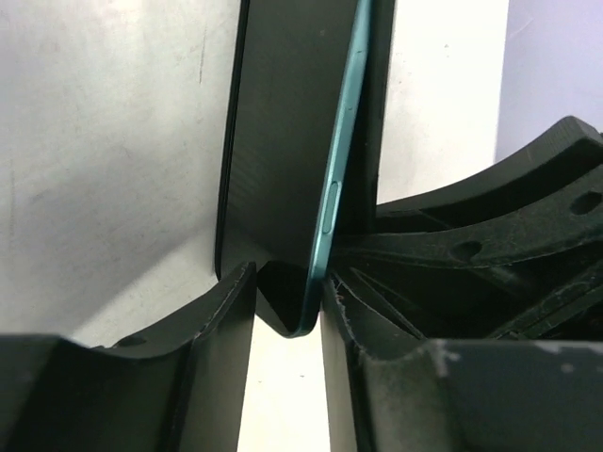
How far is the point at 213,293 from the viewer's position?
0.109 m

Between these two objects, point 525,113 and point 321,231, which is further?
point 525,113

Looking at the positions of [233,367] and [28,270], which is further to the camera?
[28,270]

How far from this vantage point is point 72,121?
12.2 centimetres

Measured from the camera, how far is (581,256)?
0.094 meters

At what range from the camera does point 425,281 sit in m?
0.119

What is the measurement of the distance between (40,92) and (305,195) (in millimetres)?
90

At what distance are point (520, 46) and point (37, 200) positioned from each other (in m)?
0.580

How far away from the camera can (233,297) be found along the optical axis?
0.107 m

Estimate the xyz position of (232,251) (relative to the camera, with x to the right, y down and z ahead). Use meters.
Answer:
(-0.031, 0.010, 0.172)

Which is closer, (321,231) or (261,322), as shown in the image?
(321,231)

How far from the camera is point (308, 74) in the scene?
13.0 cm

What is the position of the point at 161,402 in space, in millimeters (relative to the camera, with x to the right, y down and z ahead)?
(-21, 26, 56)

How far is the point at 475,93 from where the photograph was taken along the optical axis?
41.4 cm

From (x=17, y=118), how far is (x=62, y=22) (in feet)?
0.109

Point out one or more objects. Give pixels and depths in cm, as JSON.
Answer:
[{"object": "teal phone", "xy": [330, 188], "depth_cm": 12.3}]

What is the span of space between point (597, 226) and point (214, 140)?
14.1cm

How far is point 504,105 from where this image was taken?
544 mm
